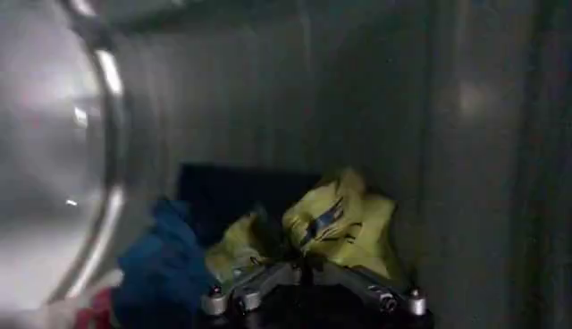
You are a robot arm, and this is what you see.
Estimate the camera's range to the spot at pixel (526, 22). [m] 0.116 metres.
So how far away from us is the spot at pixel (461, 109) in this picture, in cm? 13.3 centimetres.
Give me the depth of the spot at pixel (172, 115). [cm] 22.2 centimetres.
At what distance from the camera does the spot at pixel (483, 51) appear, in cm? 12.5 centimetres.
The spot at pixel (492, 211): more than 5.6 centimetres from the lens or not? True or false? True.
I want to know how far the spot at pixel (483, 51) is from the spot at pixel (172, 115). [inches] 7.7 inches.
